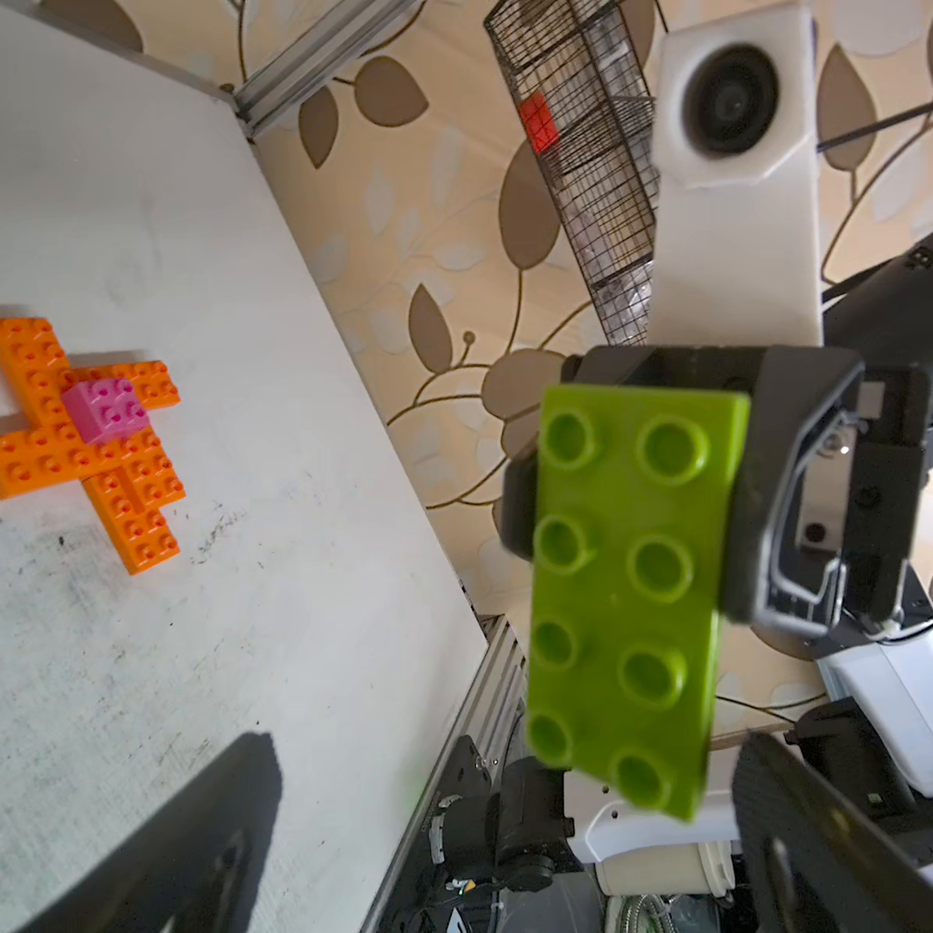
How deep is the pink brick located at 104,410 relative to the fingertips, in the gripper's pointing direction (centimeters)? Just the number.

23.3

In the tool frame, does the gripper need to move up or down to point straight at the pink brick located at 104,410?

down

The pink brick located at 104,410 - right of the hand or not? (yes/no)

no

